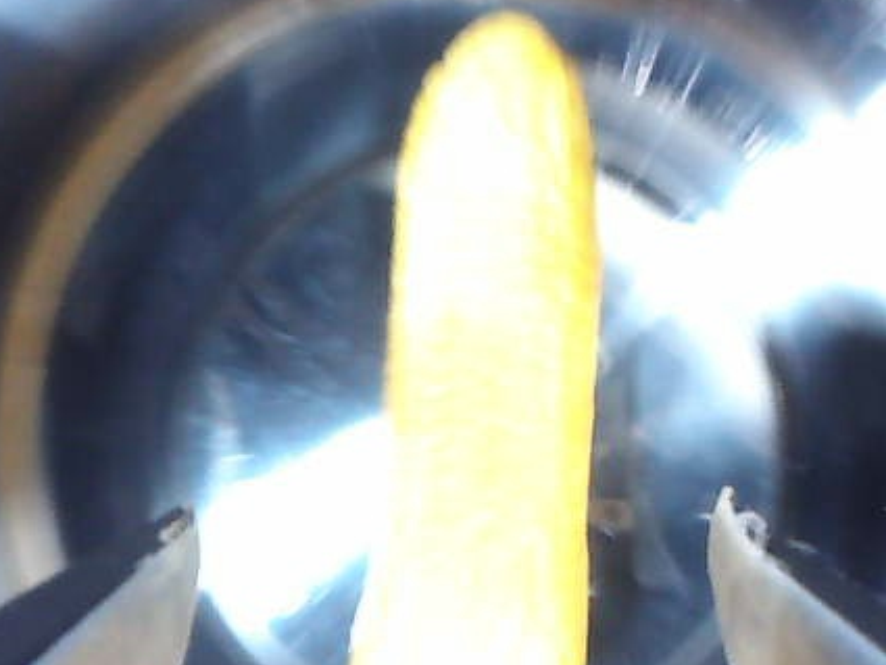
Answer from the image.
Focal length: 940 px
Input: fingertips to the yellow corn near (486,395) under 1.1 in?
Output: nope
